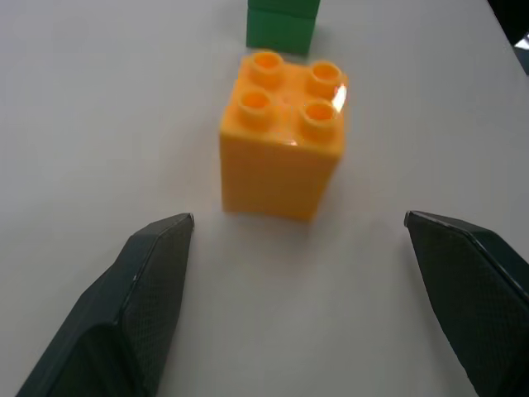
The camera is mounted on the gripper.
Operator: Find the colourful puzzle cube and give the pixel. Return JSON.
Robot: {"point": null}
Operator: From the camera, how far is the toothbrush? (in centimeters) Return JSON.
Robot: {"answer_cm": null}
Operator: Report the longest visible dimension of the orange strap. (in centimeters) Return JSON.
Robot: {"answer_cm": null}
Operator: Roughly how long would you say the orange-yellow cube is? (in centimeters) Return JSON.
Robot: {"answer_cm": 4.5}
